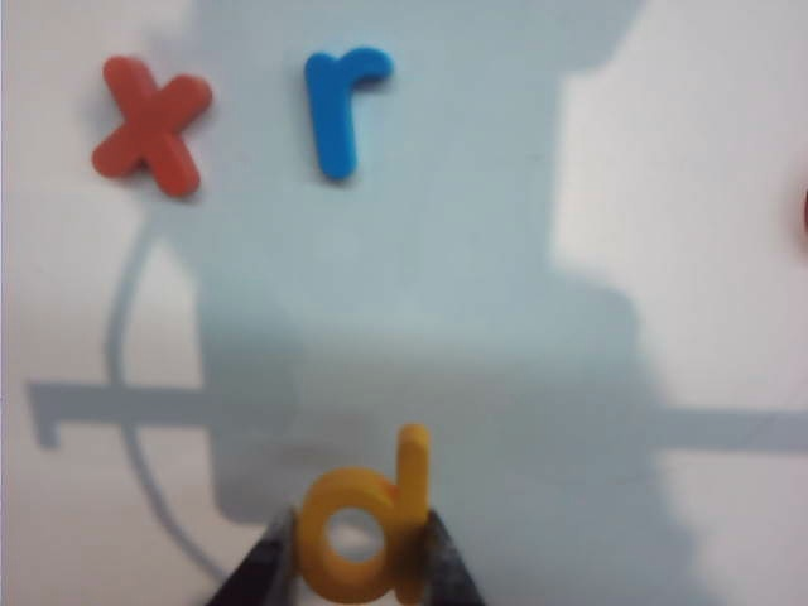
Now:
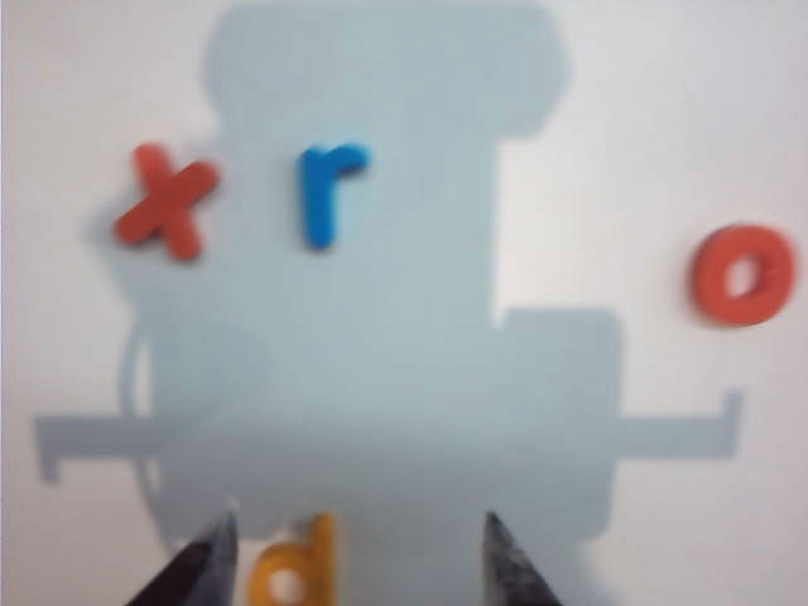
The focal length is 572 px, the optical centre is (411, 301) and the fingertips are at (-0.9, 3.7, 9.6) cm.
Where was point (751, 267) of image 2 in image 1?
out of view
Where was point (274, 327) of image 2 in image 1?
[288, 275]
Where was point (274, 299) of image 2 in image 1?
[286, 242]
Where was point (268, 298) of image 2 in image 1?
[278, 241]
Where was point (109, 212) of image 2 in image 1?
[85, 140]
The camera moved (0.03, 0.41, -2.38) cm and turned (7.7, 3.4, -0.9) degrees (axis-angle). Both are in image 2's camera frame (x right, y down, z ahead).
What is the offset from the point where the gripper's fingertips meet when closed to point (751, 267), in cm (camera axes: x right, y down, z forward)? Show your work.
In image 1: out of view, so can't triangulate
Depth by eye ≈ 14.3 cm
Right of the camera = (x − centre x) × depth ÷ focal length = (751 − 411) × 14.3 ÷ 572 = 8.5 cm
Down from the camera = (y − centre y) × depth ÷ focal length = (267 − 301) × 14.3 ÷ 572 = -0.9 cm
Offset = (right, down, depth) − fingertips = (8.5, -0.9, 14.3) − (-0.9, 3.7, 9.6) = (9.4, -4.6, 4.7) cm
Between the fingers? no
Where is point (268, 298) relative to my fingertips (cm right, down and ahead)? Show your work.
In image 1: (278, 241)
Lens distortion: small
Without the rotation = (278, 241) rotated by (-7.7, -3.4, 0.9) degrees = (243, 315)
Parallax in x = 243 − 268 = -25 px
Pixels from centre = 243 − 411 = -168 px
Depth = (focal length × move right − pixels from centre × move ahead) ÷ parallax = (572 × 0.03 − (-168) × (-2.38)) ÷ (-25) = (17.16 − 399.84) ÷ (-25) = -382.68 ÷ (-25) = 15.3 cm
Right of the camera = (x − centre x) × depth ÷ focal length = (268 − 411) × 15.3 ÷ 572 = -3.8 cm
Down from the camera = (y − centre y) × depth ÷ focal length = (298 − 301) × 15.3 ÷ 572 = -0.1 cm
Offset = (right, down, depth) − fingertips = (-3.8, -0.1, 15.3) − (-0.9, 3.7, 9.6) = (-2.9, -3.8, 5.7) cm
Between the fingers? no
